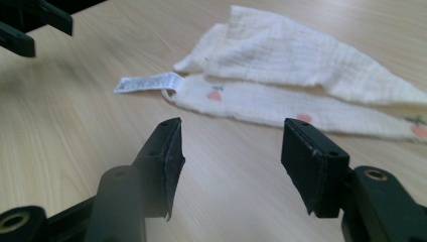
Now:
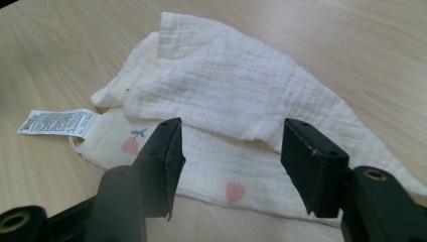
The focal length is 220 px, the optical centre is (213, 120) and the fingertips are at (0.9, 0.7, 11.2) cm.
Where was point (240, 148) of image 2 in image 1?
[302, 93]
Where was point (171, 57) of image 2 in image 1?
[239, 38]
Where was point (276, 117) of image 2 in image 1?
[329, 70]
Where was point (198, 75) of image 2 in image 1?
[264, 47]
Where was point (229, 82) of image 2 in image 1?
[288, 51]
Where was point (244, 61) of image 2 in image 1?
[298, 36]
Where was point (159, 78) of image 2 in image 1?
[233, 50]
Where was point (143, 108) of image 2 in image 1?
[222, 70]
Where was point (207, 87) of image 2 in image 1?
[270, 56]
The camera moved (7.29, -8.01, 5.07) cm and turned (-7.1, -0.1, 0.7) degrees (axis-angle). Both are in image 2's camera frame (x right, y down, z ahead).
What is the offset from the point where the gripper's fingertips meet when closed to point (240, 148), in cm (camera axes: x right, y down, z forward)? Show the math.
Same point in image 1: (302, 93)
Lens distortion: small
Corrected for the turn = (302, 93) rotated by (7.1, 0.1, -0.7) degrees = (304, 64)
Shift in y = 64 - 148 = -84 px
Pixels from centre = 64 - 120 = -56 px
Depth = (focal length * move down - pixels from centre * move ahead) / shift = (220 * (-8.01) - (-56) * 5.07) / (-84) = (-1762.2 - (-283.92)) / (-84) = -1478.28 / (-84) = 17.6 cm
Right of the camera = (x - centre x) * depth / focal length = (240 - 213) * 17.6 / 220 = 2.2 cm
Down from the camera = (y - centre y) * depth / focal length = (148 - 120) * 17.6 / 220 = 2.2 cm
From the fingertips = (right, down, depth) - fingertips = (2.2, 2.2, 17.6) - (0.9, 0.7, 11.2) = (1.3, 1.5, 6.4) cm
Between the fingers? no
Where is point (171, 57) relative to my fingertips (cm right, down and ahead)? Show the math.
Same point in image 1: (239, 38)
Lens distortion: small
Corrected for the turn = (239, 38) rotated by (7.1, 0.1, -0.7) degrees = (240, 5)
Shift in x = 240 - 171 = 69 px
Pixels from centre = 240 - 213 = 27 px
Depth = (focal length * move right - pixels from centre * move ahead) / shift = (220 * 7.29 - 27 * 5.07) / 69 = (1603.8 - 136.89) / 69 = 1466.91 / 69 = 21.3 cm
Right of the camera = (x - centre x) * depth / focal length = (171 - 213) * 21.3 / 220 = -4.1 cm
Down from the camera = (y - centre y) * depth / focal length = (57 - 120) * 21.3 / 220 = -6.1 cm
From the fingertips = (right, down, depth) - fingertips = (-4.1, -6.1, 21.3) - (0.9, 0.7, 11.2) = (-5.0, -6.8, 10.1) cm
Between the fingers? no
